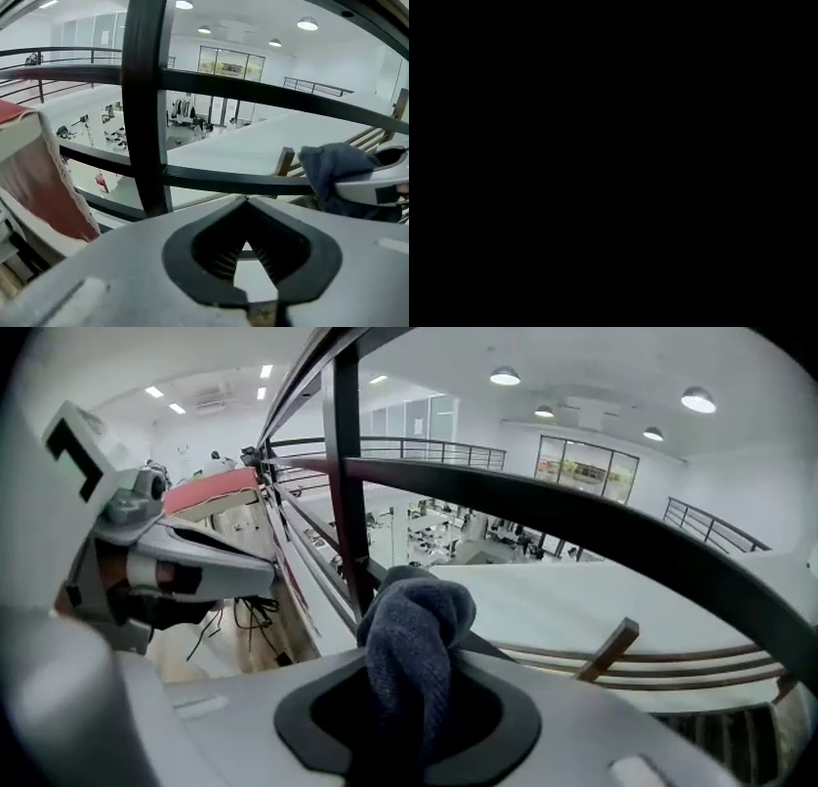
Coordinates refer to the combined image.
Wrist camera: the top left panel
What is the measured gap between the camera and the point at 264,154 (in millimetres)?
1864

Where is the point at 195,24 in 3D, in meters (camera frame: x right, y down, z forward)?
(-0.752, -5.735, 4.632)

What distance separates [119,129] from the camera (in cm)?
416.8

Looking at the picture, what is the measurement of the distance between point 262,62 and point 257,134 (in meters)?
6.534

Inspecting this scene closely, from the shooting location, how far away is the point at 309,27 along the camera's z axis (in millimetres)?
1785

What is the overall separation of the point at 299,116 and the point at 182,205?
2.299 m

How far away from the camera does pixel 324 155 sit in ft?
0.428

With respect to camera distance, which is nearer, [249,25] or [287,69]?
[249,25]

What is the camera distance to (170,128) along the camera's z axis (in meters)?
7.918

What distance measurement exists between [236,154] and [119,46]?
5.110 metres

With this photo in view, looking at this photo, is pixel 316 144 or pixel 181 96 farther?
pixel 181 96

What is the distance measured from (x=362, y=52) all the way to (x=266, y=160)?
3.570m

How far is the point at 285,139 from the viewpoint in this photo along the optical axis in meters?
1.686

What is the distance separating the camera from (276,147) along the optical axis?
178.0 centimetres

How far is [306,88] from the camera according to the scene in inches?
161.89

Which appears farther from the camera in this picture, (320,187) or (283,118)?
(283,118)

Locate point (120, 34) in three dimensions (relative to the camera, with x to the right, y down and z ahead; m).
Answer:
(-3.001, -3.781, 3.473)
